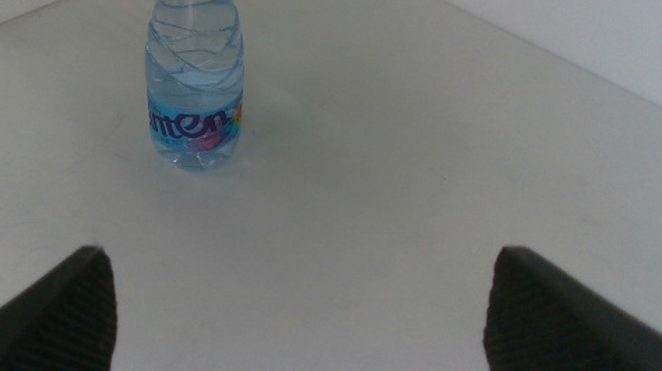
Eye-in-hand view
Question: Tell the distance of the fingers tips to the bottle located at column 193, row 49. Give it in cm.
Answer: Roughly 27cm.

